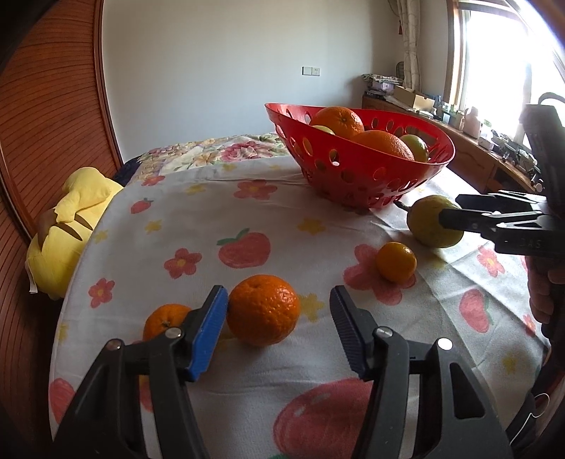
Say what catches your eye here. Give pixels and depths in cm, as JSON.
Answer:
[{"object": "smaller mandarin", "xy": [164, 321], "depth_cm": 9.9}, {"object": "flower-and-strawberry tablecloth", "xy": [211, 226], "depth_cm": 21.9}, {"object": "red basket", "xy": [353, 176], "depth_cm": 18.3}]

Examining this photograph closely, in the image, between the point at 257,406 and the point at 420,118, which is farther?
the point at 420,118

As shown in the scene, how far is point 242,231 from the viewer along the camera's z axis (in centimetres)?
21.2

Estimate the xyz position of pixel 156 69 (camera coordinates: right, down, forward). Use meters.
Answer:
(-1.063, -1.416, 1.220)

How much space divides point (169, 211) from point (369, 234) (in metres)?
0.229

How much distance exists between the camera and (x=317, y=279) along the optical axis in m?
0.170

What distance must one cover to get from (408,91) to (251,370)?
1945mm

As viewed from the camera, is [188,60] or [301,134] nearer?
[301,134]

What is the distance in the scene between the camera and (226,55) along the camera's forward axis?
1.326 m

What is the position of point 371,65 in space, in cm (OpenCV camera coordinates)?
(91.1, -169.4, 154.6)

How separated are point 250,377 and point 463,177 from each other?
5.034 feet

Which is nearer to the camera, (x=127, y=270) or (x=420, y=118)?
(x=127, y=270)

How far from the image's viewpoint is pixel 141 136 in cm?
159.7

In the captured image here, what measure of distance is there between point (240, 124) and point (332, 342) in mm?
2041

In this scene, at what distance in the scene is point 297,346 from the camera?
0.129 metres

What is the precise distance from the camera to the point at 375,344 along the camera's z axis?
7.1cm

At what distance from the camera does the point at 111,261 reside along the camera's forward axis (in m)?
0.177

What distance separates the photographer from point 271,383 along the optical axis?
110 millimetres
